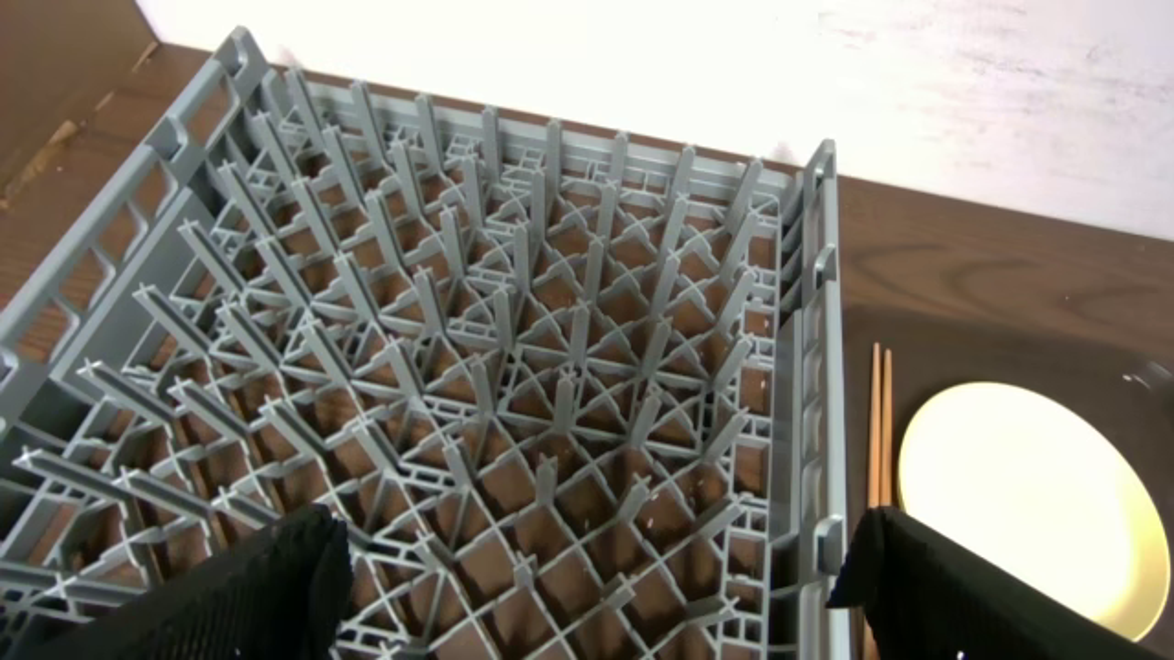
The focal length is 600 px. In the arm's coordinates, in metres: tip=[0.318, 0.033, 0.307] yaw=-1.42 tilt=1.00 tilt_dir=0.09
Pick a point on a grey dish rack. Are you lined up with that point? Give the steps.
Grey dish rack: pixel (443, 319)
Going straight down, the gripper lands at: (541, 647)
Error right in the image ≈ -0.086 m
Error up in the image ≈ 0.215 m
Image right, in the arm's axes = (cos(yaw), sin(yaw)) = (cos(-1.42), sin(-1.42)) = (0.150, -0.989)
Image up, in the arm's axes = (-sin(yaw), cos(yaw)) = (0.989, 0.150)
Move = error right · image right + error up · image up = -0.086 · (0.150, -0.989) + 0.215 · (0.989, 0.150) = (0.200, 0.117) m
Goal = tip + move = (0.318, 0.033) + (0.200, 0.117) = (0.518, 0.150) m
Distance to move = √(0.200² + 0.117²) = 0.232 m
Lined up (within 0.02 m)? 0.232 ≥ 0.02, so no
